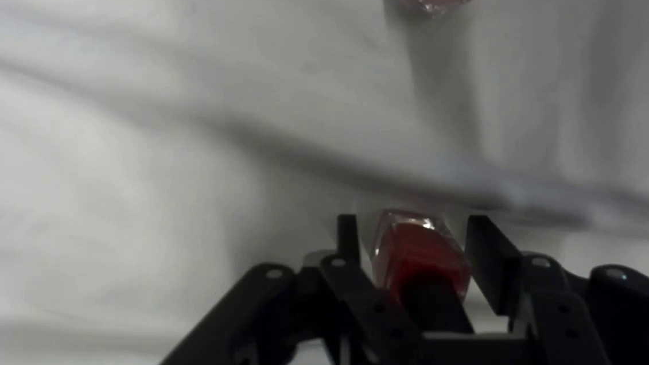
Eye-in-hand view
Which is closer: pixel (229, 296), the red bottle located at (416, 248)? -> Pixel (229, 296)
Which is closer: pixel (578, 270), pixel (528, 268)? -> Pixel (528, 268)
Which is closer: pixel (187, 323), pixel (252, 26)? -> Pixel (252, 26)
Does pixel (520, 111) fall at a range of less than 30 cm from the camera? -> Yes
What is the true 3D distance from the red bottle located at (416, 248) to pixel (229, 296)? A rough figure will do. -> 7 cm
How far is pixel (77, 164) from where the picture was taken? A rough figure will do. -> 17 cm
